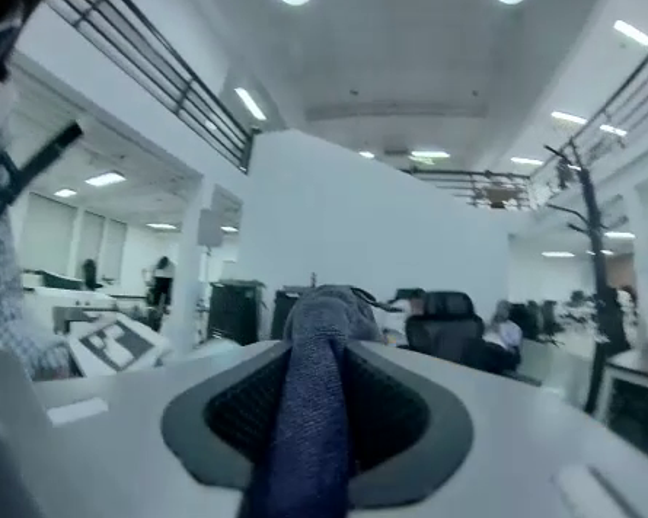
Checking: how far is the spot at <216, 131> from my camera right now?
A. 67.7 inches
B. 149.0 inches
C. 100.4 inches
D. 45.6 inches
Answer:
C
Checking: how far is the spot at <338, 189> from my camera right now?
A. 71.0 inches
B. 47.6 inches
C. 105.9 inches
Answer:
C
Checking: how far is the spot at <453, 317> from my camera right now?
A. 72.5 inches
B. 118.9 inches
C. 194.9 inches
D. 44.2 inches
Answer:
D
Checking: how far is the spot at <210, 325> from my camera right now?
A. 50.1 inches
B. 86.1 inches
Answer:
B
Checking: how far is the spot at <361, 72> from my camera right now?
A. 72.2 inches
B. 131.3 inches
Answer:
B
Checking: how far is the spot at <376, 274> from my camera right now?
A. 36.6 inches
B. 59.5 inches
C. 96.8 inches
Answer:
C
